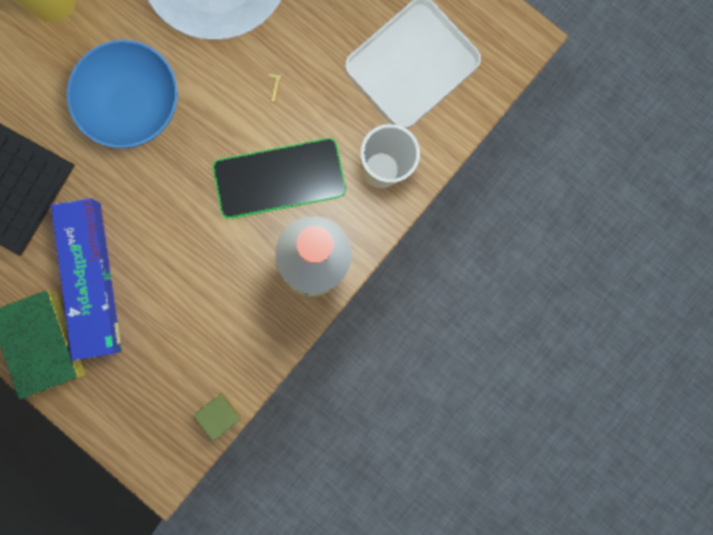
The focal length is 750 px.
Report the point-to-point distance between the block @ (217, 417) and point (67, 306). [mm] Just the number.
218

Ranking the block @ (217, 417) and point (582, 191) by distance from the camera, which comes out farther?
point (582, 191)

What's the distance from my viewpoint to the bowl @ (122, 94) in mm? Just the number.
922

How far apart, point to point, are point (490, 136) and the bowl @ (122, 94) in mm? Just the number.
971

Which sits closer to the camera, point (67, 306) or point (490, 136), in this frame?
point (67, 306)

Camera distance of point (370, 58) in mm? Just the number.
947

